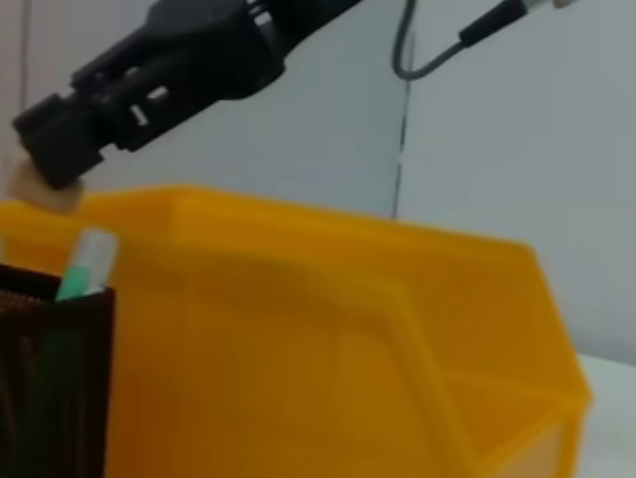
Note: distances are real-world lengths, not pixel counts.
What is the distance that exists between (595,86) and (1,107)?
0.457 metres

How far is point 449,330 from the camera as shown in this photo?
21.78 inches

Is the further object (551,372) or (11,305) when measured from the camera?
(551,372)

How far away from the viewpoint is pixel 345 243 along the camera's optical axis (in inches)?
22.50

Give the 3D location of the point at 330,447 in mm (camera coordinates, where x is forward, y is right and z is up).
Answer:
(445, 4, -73)

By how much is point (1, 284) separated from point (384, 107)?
531mm

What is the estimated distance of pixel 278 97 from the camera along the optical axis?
0.807m

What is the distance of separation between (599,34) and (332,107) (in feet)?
0.642

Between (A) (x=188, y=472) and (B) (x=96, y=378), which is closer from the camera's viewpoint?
(B) (x=96, y=378)

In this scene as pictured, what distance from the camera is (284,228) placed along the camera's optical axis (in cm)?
58.5

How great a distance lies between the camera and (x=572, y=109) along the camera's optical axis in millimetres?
904

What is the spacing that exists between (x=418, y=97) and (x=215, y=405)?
53.2cm

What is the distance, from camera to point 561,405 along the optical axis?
52.3cm

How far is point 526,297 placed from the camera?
0.537 meters

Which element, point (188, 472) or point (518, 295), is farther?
point (518, 295)

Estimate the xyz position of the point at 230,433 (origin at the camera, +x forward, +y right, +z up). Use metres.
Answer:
(0.464, -0.032, -0.071)

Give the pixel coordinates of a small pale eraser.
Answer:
(30, 176)

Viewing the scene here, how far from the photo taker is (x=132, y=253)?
0.469 meters
